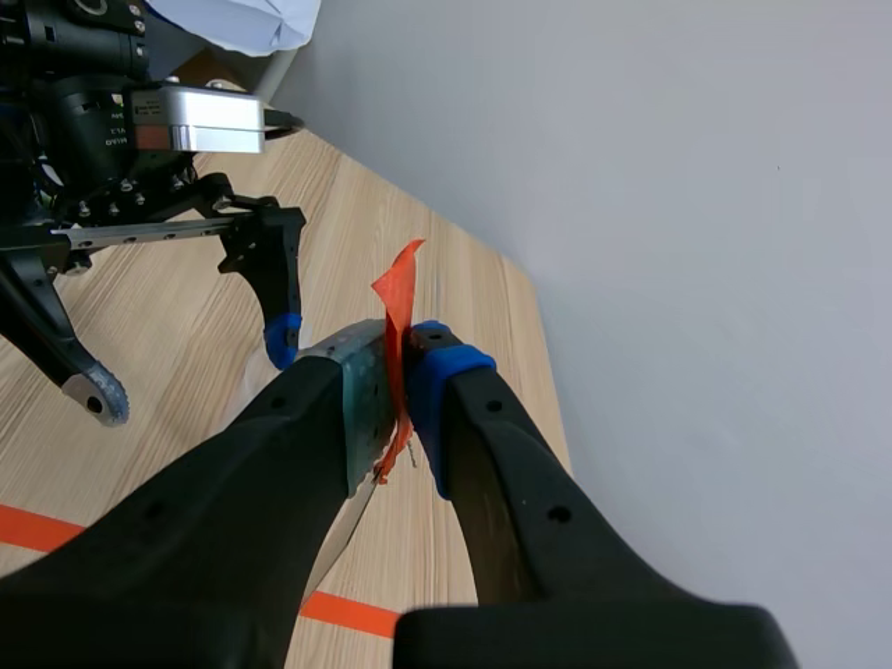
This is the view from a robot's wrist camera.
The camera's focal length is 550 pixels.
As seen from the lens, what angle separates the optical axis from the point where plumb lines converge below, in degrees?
About 57°.
